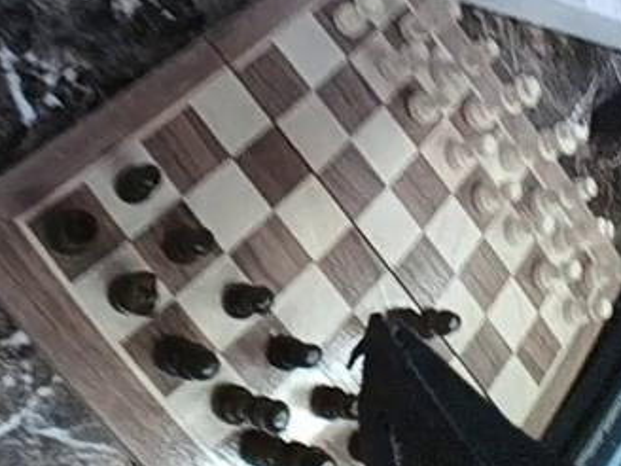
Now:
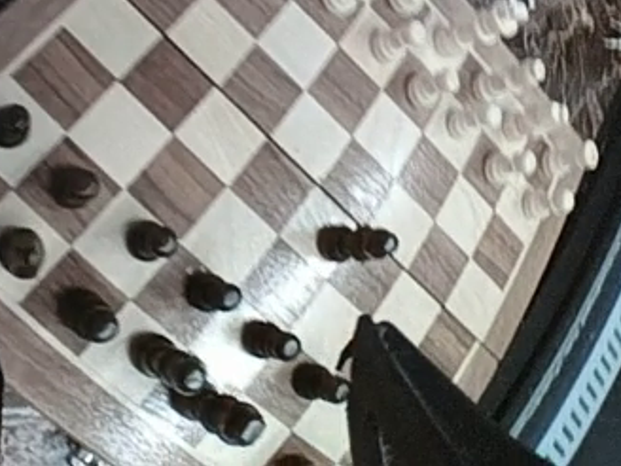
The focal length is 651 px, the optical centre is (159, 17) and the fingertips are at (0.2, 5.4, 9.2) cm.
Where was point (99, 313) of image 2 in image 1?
[199, 354]
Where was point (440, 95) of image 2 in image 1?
[502, 203]
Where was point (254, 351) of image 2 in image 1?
[321, 412]
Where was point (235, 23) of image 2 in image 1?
[334, 120]
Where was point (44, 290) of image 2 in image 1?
[145, 333]
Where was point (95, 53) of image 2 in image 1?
[214, 131]
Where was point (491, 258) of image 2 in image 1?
[532, 356]
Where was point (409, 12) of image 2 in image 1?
[483, 127]
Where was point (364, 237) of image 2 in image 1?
[430, 318]
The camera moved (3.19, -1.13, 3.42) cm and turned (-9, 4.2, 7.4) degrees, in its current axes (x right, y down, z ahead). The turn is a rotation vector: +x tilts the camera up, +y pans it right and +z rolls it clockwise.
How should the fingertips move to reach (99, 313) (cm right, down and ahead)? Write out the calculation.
Same point in image 1: (199, 354)
Lens distortion: too large to triangulate
Depth ≈ 21.9 cm
Right of the camera ≈ -2.2 cm
Down from the camera ≈ 10.7 cm
Offset = (right, down, depth) - fingertips = (-2.2, 10.7, 21.9) - (0.2, 5.4, 9.2) = (-2.4, 5.3, 12.7) cm
Would the fingertips close on that exact spot? no
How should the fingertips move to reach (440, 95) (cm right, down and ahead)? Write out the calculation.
Same point in image 1: (502, 203)
Lens distortion: too large to triangulate
Depth ≈ 29.9 cm
Right of the camera ≈ 13.8 cm
Down from the camera ≈ 3.8 cm
Offset = (right, down, depth) - fingertips = (13.8, 3.8, 29.9) - (0.2, 5.4, 9.2) = (13.6, -1.6, 20.7) cm
Would the fingertips close on that exact spot? no
